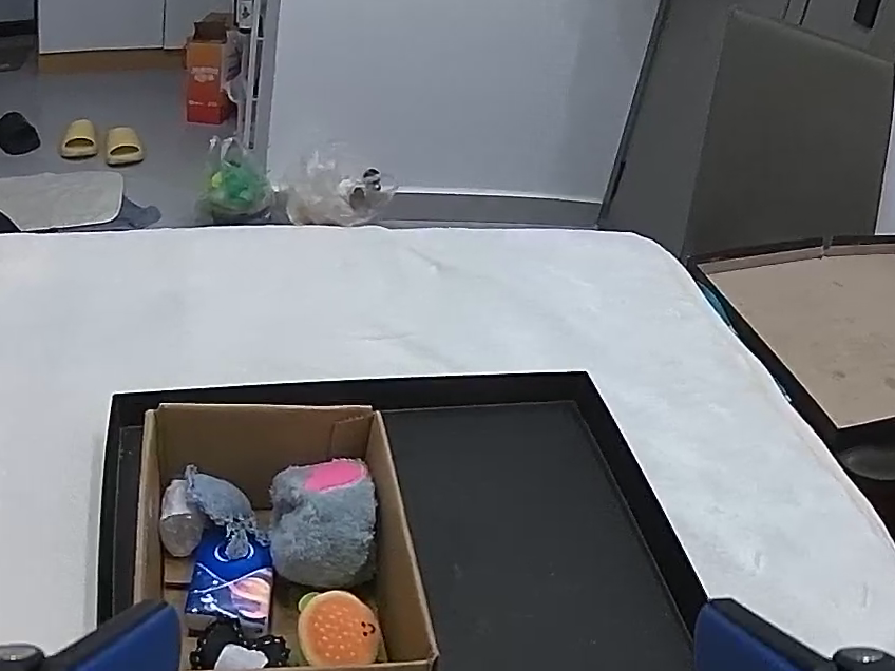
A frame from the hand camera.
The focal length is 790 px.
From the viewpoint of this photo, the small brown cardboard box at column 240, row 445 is 21 in away.
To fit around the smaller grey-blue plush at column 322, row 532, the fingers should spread 3 in.
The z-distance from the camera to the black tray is 23 in.
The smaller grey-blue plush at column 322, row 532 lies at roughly 19 in from the camera.
